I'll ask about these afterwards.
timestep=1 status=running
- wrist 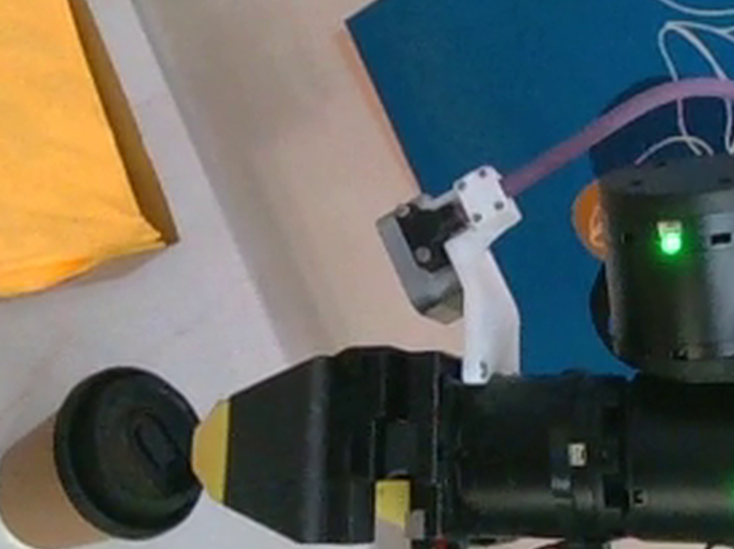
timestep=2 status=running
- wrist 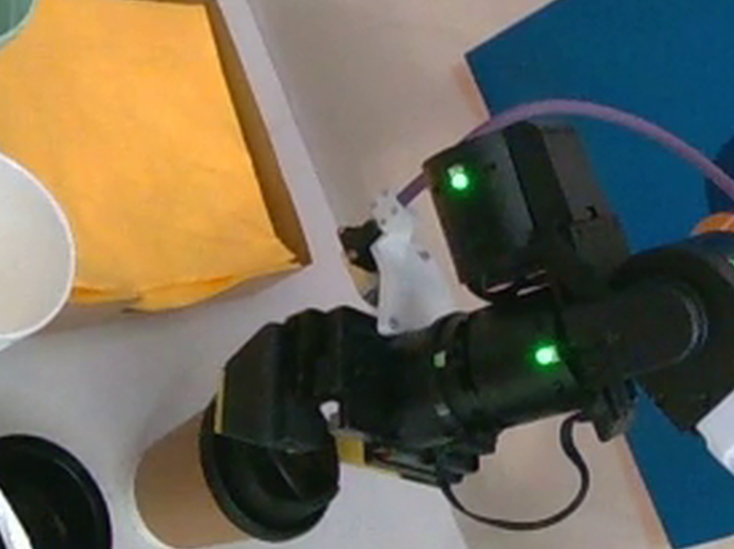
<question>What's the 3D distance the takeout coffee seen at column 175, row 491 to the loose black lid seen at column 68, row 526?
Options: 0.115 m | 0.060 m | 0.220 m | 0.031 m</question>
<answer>0.060 m</answer>
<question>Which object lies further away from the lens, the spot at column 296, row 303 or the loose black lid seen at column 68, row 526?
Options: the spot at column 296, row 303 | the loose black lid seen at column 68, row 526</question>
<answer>the spot at column 296, row 303</answer>
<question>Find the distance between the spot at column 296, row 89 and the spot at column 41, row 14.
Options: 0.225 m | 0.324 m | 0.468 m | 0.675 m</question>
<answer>0.324 m</answer>
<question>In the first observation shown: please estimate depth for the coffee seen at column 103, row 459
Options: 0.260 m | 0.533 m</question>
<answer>0.533 m</answer>
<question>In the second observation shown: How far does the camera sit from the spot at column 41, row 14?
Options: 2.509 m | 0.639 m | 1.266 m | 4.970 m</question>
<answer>0.639 m</answer>
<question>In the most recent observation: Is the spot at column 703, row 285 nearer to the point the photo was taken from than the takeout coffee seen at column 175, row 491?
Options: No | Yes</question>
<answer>Yes</answer>
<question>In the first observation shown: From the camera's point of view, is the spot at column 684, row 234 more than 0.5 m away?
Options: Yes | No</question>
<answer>No</answer>
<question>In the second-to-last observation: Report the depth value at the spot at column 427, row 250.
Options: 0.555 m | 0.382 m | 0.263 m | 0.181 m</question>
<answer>0.382 m</answer>
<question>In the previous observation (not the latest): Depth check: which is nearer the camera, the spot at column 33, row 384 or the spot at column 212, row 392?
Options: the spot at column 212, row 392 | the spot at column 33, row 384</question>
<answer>the spot at column 33, row 384</answer>
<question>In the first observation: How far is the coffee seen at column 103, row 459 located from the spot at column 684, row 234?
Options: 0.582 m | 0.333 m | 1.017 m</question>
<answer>0.333 m</answer>
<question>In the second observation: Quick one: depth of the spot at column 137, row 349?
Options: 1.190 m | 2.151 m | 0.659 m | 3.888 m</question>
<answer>0.659 m</answer>
